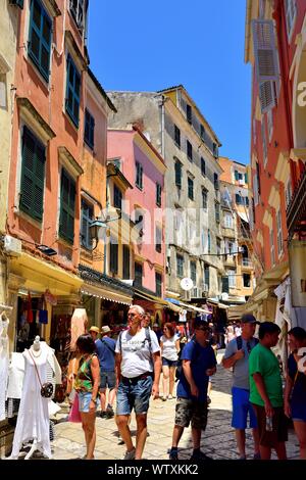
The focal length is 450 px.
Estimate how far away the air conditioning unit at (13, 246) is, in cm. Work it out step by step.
Edge pixels: (11, 236), (11, 255)
True span: about 30.2 cm
Span in the image = 255 - 236 = 19 px
Depth = focal length * true span / span in the image = 450 * 30.2 / 19 = 715.3 cm
